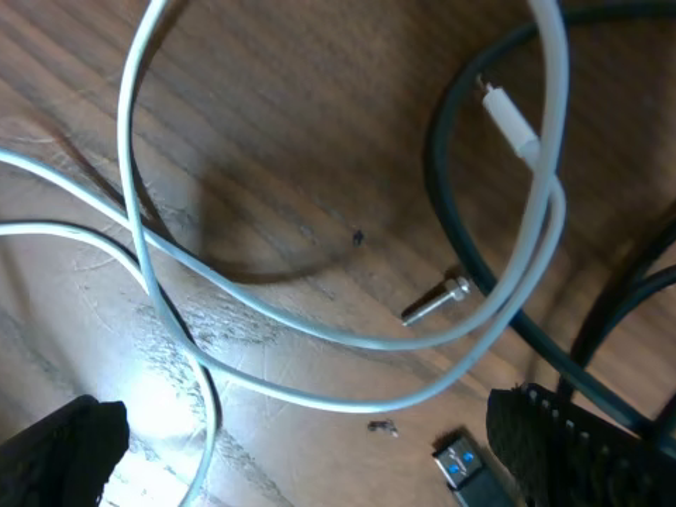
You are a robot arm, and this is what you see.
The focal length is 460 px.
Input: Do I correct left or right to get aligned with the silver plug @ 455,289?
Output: Right.
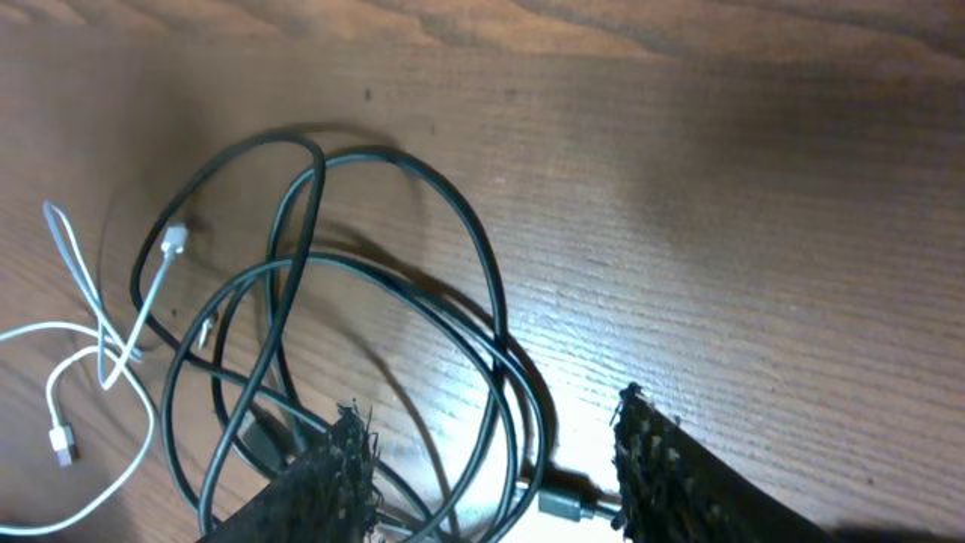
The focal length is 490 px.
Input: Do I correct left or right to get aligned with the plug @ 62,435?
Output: Left.
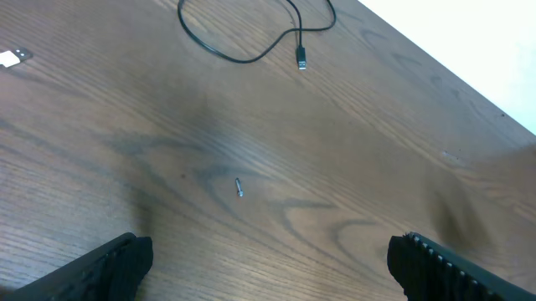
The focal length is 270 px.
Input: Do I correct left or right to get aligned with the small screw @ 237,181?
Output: Left.
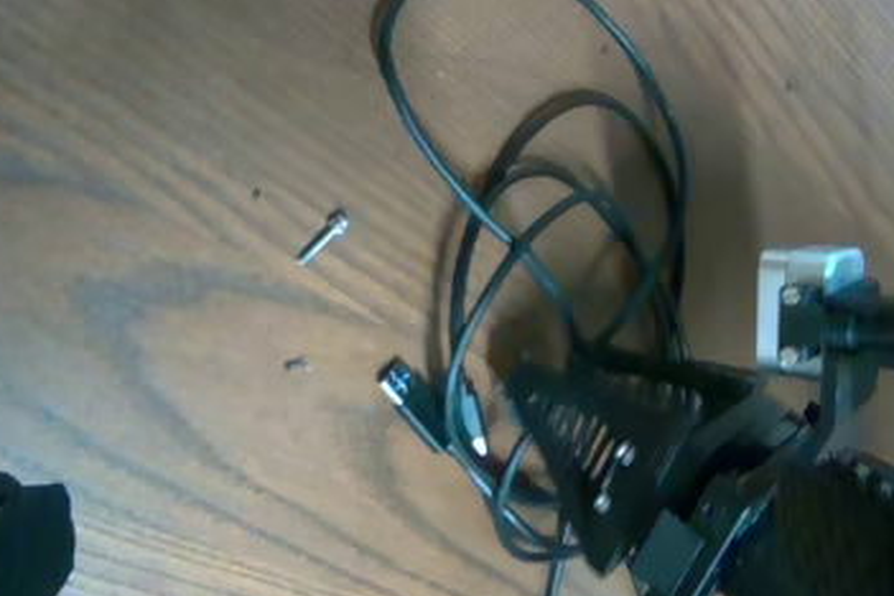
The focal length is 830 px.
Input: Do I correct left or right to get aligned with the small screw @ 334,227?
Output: Left.
